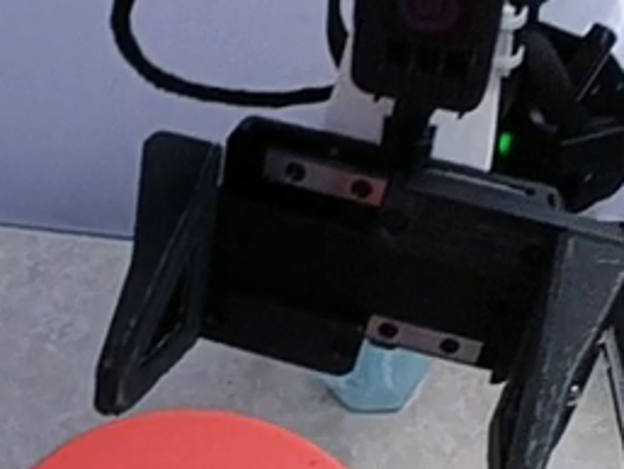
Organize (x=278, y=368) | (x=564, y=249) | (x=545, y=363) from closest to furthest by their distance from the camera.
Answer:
(x=545, y=363) → (x=564, y=249) → (x=278, y=368)

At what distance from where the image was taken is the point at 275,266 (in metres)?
0.250

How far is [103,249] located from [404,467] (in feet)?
1.123

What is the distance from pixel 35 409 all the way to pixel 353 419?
0.694ft

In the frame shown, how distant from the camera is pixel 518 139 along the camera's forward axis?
0.339m

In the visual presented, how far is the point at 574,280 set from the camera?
0.207 meters

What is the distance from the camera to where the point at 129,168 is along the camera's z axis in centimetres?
80.0

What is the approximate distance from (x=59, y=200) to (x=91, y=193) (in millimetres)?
37

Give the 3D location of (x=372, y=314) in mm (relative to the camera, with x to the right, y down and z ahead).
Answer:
(18, 23, 250)

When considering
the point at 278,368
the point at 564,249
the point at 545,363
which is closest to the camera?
the point at 545,363

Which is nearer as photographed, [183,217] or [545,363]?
[545,363]

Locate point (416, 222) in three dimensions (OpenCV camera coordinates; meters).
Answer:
(0.028, -0.003, 0.233)

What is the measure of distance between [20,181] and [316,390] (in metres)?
0.411

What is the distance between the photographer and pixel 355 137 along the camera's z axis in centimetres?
24.3

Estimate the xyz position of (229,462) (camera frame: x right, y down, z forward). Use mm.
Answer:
(-9, 26, 97)

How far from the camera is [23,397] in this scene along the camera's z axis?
1.847 ft

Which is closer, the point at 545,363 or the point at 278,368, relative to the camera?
the point at 545,363

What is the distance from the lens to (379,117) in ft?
0.775

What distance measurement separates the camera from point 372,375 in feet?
1.767

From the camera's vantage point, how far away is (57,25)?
0.732 metres

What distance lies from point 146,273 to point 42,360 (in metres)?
0.426
